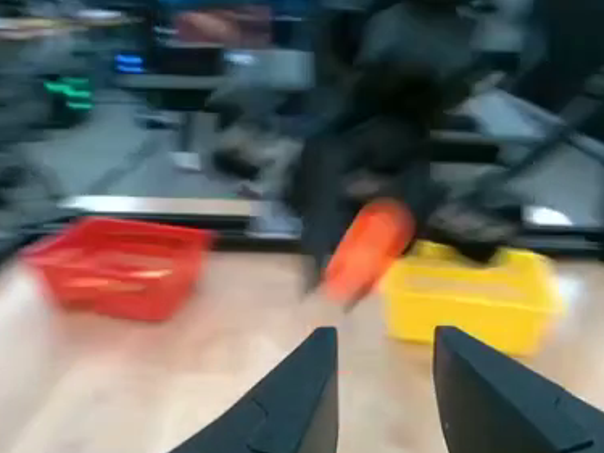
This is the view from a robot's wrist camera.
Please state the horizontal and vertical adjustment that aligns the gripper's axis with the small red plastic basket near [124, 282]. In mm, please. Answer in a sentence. To line the gripper up with the small red plastic basket near [124, 282] in its own frame, it should move 205mm to the left and 137mm down.
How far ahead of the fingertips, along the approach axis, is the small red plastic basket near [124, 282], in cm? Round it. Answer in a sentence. Along the gripper's pointing direction, the small red plastic basket near [124, 282] lies ahead of the fingertips by 35cm.
